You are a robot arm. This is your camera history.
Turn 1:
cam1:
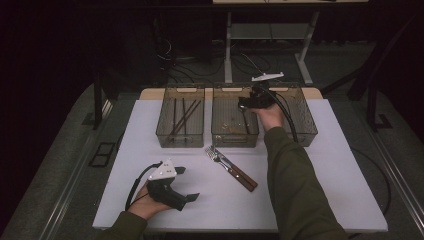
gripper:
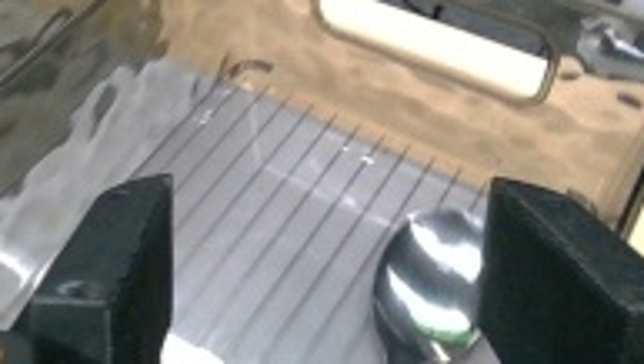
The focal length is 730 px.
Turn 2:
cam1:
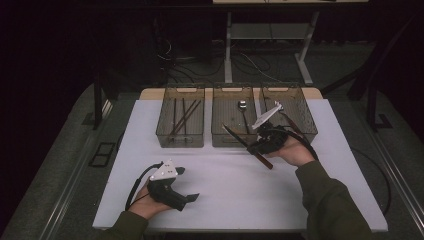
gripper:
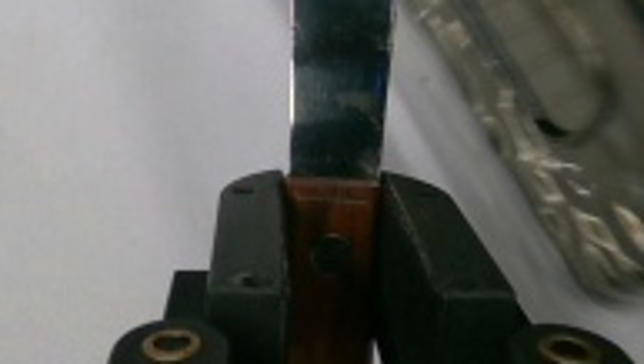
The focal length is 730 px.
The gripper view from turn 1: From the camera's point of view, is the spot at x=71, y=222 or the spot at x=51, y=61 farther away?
The spot at x=71, y=222.
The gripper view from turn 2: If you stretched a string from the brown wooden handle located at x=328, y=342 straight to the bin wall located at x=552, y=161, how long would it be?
3.2 inches.
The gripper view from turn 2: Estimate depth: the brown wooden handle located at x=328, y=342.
3.5 inches.
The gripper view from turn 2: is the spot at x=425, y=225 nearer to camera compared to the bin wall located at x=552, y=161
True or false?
True.
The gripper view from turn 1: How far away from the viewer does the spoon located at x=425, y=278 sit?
8.6 inches.
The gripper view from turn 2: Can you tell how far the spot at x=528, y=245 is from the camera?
6.8 inches.
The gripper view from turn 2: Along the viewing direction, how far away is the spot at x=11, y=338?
6.5 inches.
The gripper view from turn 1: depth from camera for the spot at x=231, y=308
8.9 inches.
